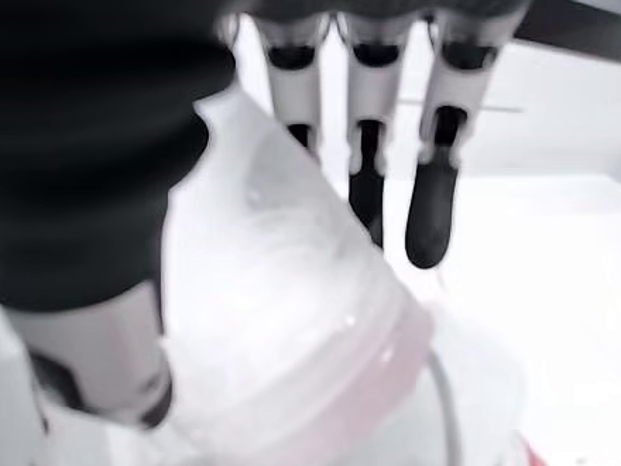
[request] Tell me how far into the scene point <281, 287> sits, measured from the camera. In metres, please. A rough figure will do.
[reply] 0.10
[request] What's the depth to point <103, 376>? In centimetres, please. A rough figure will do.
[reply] 8
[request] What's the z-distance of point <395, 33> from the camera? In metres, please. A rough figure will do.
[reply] 0.11
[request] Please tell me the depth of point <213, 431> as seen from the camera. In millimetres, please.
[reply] 100
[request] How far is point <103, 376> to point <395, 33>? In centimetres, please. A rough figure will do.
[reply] 10
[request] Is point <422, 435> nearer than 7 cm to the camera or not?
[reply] no
